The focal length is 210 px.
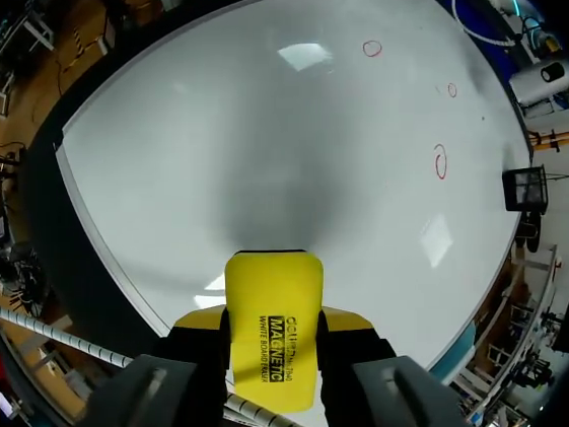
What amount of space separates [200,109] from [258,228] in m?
0.12

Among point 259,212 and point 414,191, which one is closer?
point 259,212

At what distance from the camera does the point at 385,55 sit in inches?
7.61

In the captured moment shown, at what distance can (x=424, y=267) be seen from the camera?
0.656 ft

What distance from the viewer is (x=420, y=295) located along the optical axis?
200 millimetres

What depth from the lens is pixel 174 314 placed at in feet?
0.53

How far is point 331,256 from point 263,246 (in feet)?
0.20

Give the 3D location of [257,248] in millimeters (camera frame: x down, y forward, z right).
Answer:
(29, 173, -22)

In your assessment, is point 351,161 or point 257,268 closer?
point 257,268

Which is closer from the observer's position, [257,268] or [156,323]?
[257,268]

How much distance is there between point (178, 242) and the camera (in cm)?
16.3

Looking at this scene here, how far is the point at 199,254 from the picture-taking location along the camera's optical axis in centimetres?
16.6

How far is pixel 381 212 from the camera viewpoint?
7.46 inches

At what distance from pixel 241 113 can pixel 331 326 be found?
0.564 feet

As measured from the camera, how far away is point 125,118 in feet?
0.50

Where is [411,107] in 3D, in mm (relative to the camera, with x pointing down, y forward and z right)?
(-125, 197, 151)

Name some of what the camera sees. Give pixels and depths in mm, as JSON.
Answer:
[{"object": "eraser", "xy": [271, 318], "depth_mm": 92}]

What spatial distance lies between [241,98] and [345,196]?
12.7 centimetres
